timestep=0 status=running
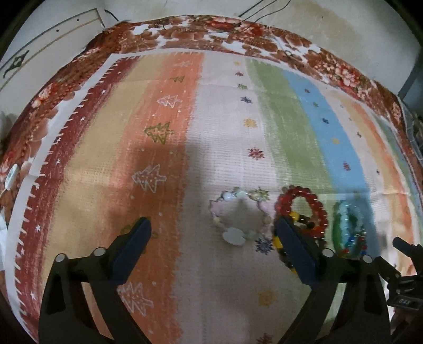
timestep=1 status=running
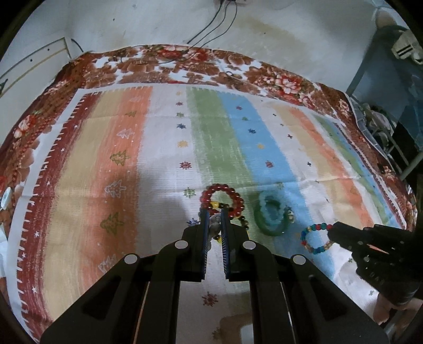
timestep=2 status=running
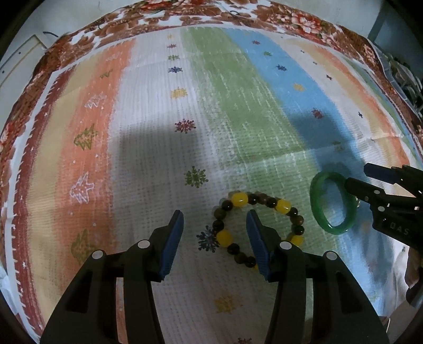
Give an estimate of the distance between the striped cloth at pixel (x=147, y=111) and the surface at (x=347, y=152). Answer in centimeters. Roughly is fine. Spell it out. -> twenty-eight centimetres
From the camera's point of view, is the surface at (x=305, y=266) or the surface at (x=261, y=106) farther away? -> the surface at (x=261, y=106)
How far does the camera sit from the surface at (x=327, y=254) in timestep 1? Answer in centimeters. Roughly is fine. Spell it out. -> twenty-four centimetres
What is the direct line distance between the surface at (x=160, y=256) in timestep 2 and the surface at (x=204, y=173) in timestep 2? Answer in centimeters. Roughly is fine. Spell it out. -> nine centimetres
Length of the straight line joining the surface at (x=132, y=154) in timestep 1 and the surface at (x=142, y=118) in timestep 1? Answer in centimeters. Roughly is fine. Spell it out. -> twelve centimetres
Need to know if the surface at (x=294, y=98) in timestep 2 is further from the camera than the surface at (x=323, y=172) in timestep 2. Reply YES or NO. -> YES
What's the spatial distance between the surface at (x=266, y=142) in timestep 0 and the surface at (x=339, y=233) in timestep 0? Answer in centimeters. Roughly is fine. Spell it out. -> seventeen centimetres
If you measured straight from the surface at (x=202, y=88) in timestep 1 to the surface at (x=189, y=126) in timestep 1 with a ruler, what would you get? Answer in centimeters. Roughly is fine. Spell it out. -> twenty-four centimetres
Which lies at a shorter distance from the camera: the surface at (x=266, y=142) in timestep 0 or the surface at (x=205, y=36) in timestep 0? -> the surface at (x=266, y=142) in timestep 0
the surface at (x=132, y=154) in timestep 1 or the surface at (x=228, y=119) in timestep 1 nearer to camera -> the surface at (x=132, y=154) in timestep 1
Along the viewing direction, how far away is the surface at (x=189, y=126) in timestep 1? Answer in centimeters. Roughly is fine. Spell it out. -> thirty-eight centimetres
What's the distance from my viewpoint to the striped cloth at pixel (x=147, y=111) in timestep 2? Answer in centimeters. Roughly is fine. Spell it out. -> seventeen centimetres
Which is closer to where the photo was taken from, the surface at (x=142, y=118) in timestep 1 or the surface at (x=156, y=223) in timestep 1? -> the surface at (x=156, y=223) in timestep 1
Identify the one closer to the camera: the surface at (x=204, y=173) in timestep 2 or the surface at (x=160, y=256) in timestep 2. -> the surface at (x=160, y=256) in timestep 2
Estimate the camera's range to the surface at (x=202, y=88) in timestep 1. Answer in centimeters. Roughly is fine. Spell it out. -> fifty-three centimetres
